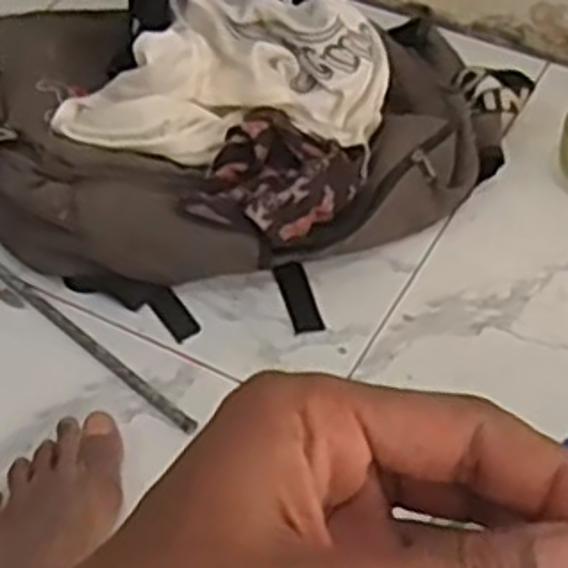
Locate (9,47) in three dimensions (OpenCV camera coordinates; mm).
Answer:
(-240, -207, 892)

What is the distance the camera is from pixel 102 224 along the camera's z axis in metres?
0.76

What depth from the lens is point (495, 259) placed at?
85.2 centimetres

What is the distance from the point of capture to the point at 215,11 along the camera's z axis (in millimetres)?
888

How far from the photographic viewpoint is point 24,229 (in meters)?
0.81

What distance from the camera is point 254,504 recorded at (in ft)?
0.67

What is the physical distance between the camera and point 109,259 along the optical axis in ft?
2.52

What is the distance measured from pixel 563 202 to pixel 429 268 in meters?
0.15

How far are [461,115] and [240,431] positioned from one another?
0.72 metres

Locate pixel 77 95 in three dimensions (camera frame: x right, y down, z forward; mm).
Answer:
(-168, -153, 825)

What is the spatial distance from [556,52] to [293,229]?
0.41m

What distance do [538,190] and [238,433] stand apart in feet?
2.44

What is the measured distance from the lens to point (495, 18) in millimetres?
1027

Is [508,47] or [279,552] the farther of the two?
[508,47]

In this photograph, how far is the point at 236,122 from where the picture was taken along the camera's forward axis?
0.84 meters

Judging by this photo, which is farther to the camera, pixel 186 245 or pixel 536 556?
pixel 186 245

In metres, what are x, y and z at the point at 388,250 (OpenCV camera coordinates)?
(0.089, -0.028, 0.857)

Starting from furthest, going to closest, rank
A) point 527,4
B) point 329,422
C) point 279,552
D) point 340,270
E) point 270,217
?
point 527,4 > point 340,270 > point 270,217 > point 329,422 > point 279,552

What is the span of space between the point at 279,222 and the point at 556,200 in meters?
0.28

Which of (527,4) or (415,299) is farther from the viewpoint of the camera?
(527,4)

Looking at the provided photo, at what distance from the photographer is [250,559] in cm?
19.4

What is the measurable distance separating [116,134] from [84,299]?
0.447ft

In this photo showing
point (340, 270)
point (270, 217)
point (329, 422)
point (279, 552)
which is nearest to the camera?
point (279, 552)
